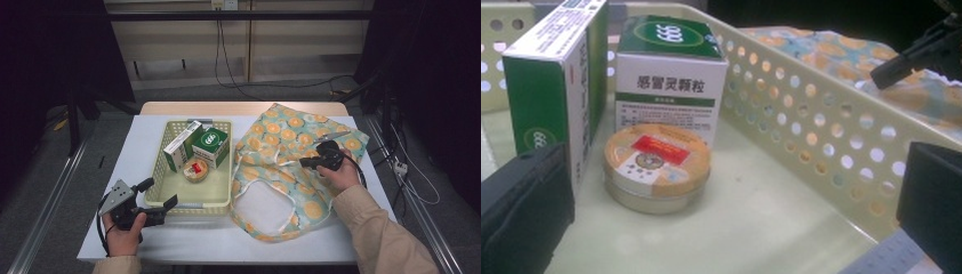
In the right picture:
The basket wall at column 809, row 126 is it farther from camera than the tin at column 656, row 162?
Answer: Yes.
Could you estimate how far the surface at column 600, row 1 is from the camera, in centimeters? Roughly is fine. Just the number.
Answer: 27
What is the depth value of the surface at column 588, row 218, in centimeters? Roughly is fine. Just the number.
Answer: 21
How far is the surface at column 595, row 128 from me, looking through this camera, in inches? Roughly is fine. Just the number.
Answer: 11
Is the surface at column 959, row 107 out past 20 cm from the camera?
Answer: Yes.
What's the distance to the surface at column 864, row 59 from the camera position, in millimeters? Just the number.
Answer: 565
